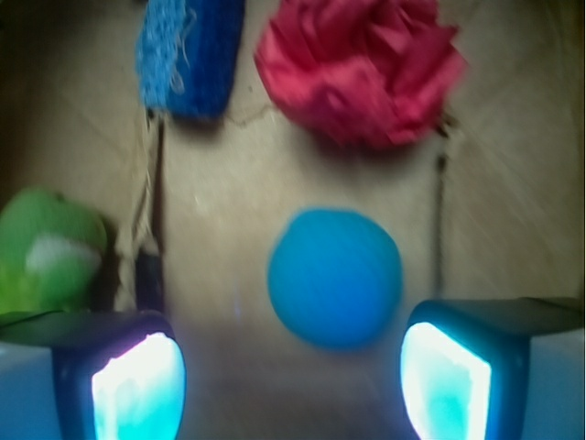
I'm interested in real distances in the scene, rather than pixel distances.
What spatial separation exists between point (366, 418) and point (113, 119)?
5.84 inches

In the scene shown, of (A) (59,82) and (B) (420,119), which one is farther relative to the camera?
(A) (59,82)

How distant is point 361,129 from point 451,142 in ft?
0.145

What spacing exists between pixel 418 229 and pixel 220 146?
0.078 meters

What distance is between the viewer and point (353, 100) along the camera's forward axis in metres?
0.068

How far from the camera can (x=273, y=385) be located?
0.111m

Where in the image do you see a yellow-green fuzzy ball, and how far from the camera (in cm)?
[46, 247], 8.2 cm

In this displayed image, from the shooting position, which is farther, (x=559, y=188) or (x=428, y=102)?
(x=559, y=188)

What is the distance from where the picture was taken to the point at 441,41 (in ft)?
0.247

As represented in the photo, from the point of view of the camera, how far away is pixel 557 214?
0.098m

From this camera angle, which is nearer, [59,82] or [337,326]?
[337,326]

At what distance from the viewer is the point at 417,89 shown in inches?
3.04

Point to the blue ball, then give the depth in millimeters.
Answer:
(335, 278), 80 millimeters

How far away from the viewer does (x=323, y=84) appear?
6.6 cm

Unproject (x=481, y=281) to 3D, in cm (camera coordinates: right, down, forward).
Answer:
(7.0, 2.0, 10.0)

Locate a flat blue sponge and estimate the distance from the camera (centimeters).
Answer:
(187, 55), 8.9 centimeters

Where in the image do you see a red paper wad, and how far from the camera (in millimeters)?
[362,63], 70 millimeters

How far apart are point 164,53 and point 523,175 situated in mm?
126

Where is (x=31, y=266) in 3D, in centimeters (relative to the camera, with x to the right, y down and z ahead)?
(-6.9, 1.2, 7.9)

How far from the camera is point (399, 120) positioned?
78 mm

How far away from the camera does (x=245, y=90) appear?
0.368ft
